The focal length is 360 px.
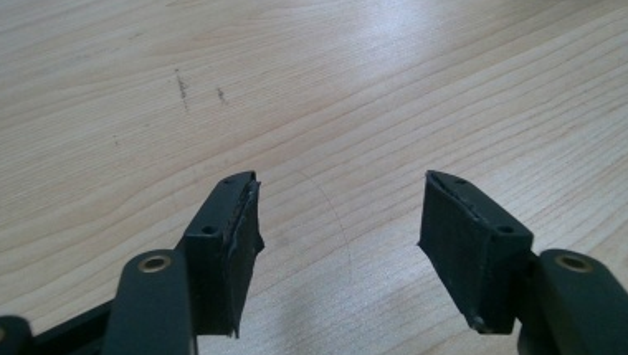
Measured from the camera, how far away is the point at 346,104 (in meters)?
0.194

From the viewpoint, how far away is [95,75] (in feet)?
0.763

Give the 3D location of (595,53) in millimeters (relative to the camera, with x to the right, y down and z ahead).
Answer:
(152, -67, 197)

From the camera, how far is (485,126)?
0.581 feet

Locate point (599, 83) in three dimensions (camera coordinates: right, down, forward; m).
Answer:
(0.145, -0.048, 0.185)

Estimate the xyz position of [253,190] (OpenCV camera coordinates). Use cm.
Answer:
(-1.7, 0.4, 10.0)

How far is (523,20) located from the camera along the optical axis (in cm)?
21.8

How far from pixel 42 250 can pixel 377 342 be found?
0.156 m

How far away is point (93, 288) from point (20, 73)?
0.187 m

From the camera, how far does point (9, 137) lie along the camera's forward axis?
208 millimetres

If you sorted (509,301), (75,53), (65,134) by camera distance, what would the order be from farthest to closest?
1. (75,53)
2. (65,134)
3. (509,301)

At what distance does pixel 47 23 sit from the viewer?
27.5 centimetres

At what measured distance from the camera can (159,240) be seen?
0.160 metres

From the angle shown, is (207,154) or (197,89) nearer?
(207,154)

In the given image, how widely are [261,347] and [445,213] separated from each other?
85mm

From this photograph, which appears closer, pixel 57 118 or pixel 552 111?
pixel 552 111

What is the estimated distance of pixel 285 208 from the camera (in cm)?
16.2

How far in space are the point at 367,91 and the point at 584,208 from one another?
0.369 feet

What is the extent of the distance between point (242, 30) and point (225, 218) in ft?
0.651

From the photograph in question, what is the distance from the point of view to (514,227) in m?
0.072

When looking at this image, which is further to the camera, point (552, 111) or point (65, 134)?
point (65, 134)

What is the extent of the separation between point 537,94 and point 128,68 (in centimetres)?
24.4

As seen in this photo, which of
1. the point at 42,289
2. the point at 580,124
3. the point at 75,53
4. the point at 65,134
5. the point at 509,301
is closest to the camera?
the point at 509,301
